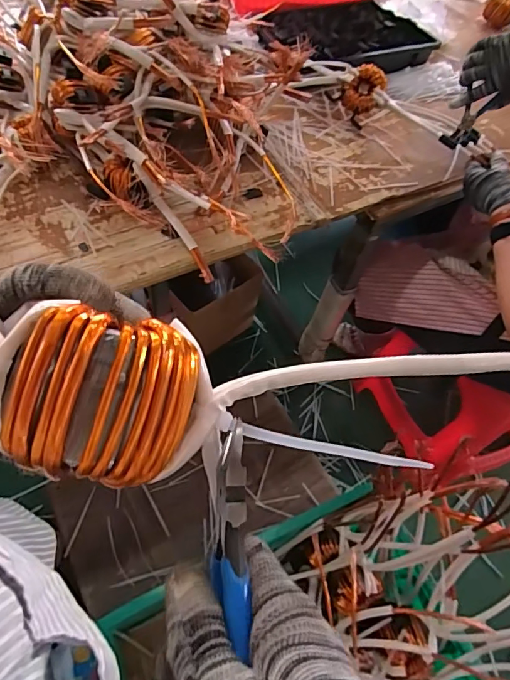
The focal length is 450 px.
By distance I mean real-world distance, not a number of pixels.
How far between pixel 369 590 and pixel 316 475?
0.315 metres

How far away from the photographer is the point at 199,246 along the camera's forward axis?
2.177 feet

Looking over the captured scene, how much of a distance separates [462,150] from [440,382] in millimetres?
812

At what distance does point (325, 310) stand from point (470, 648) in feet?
1.978

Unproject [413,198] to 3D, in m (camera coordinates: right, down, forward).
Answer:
(0.280, -0.257, 0.804)

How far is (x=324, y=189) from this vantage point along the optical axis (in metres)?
0.771

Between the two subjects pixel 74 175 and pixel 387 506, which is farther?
pixel 387 506

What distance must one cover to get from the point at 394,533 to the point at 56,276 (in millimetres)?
800

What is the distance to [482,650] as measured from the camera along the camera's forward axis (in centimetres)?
79.2

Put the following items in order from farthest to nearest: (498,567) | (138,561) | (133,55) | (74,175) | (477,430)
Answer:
1. (498,567)
2. (477,430)
3. (138,561)
4. (74,175)
5. (133,55)

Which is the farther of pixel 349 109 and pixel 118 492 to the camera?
pixel 118 492

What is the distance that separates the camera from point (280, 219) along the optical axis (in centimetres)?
70.9

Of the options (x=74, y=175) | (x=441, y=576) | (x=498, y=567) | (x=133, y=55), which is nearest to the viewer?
(x=133, y=55)

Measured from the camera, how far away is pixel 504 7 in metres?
1.122

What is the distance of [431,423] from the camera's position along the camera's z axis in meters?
1.400

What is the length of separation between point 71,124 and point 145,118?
138mm

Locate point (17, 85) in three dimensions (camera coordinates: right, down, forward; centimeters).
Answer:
(-40.5, -43.4, 69.2)

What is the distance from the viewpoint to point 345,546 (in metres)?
0.870

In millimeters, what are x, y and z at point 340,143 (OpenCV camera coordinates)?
(165, -383, 845)

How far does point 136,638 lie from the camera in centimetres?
91.6

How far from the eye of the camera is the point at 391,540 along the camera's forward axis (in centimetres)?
84.8

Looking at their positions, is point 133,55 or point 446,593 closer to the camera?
point 133,55

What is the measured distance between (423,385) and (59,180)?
3.843 feet
